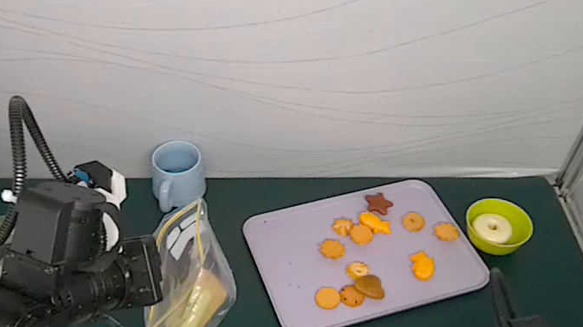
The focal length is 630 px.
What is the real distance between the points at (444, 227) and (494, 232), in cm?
8.6
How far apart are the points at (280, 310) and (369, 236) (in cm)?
22.8
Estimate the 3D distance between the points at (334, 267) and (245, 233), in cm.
17.4
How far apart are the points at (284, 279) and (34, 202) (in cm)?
64.3
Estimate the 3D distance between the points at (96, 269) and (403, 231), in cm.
73.8
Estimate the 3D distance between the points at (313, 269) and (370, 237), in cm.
12.5
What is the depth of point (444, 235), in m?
1.149
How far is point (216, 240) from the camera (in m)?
0.827
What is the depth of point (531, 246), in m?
1.088
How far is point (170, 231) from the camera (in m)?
0.741
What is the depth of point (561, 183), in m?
1.263
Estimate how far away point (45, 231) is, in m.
0.487
